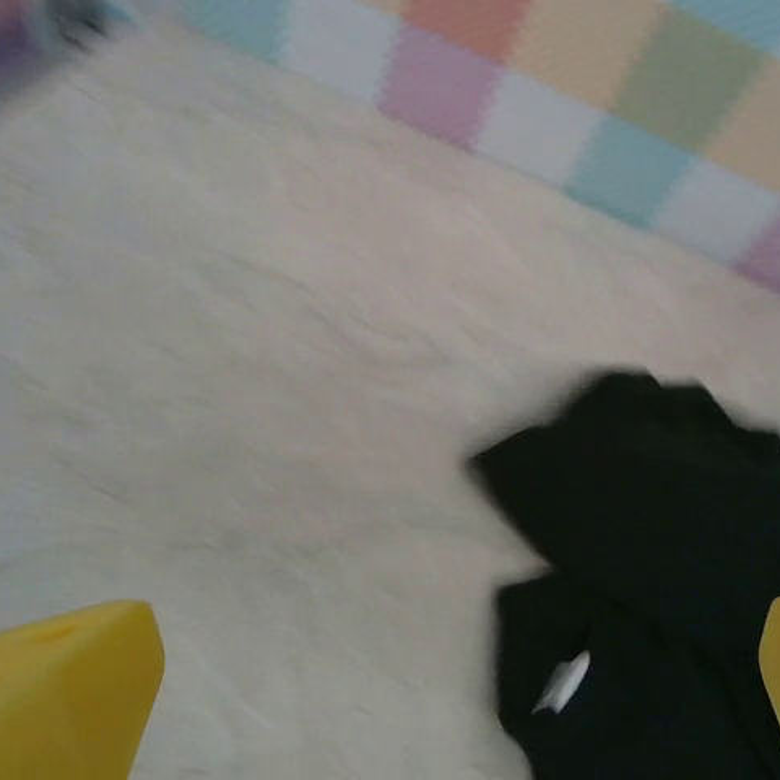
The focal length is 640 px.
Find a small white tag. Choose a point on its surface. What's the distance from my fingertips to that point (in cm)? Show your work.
Where the fingertips would meet: at (460, 633), depth ≈ 9.3 cm
Small white tag: at (563, 684), depth ≈ 28.2 cm
Forward = object depth - fingertip depth = 28.2 - 9.3 = 18.9 cm
Right of the fingertips ≈ 4.7 cm
Down from the fingertips ≈ 9.5 cm
Distance = sqrt(forward^2 + right^2 + down^2) = sqrt(18.9^2 + 4.7^2 + 9.5^2) = 21.7 cm
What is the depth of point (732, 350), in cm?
50.6
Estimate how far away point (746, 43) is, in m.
0.454
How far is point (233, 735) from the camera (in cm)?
24.7
